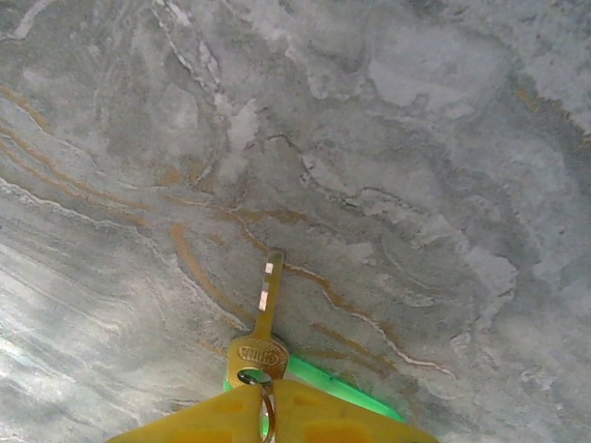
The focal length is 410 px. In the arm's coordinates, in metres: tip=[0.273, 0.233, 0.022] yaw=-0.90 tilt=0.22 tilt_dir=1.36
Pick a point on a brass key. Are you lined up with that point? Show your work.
Brass key: at (257, 352)
Spot straight below the gripper: (272, 381)
Offset right in the picture ≈ -0.003 m
Offset up in the picture ≈ 0.010 m
Picture right, in the arm's axes = (cos(yaw), sin(yaw)) = (cos(-0.90), sin(-0.90)) = (0.622, -0.783)
Picture up, in the arm's axes = (-sin(yaw), cos(yaw)) = (0.783, 0.622)
Move = offset right × picture right + offset up × picture up = -0.003 × (0.622, -0.783) + 0.010 × (0.783, 0.622) = (0.006, 0.009) m
New position = tip + move = (0.273, 0.233) + (0.006, 0.009) = (0.279, 0.242) m
Length of the move = √(0.006² + 0.009²) = 0.011 m
Lined up (within 0.02 m)? 0.011 < 0.02, so yes
